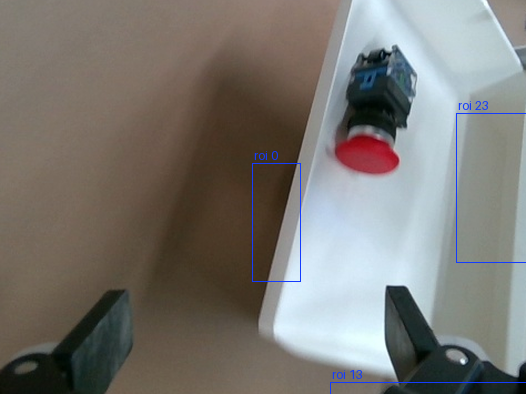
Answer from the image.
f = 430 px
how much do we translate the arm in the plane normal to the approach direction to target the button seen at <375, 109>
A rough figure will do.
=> Getting the TCP in line with the button seen at <375, 109> takes 3 inches right and 3 inches up.
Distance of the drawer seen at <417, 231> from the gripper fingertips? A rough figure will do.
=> From the end effector fingertips to the drawer seen at <417, 231> it is 9 inches.
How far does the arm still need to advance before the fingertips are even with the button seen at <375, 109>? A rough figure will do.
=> Looking down the gripper's axis, the fingertips are behind the button seen at <375, 109> by 5 inches.
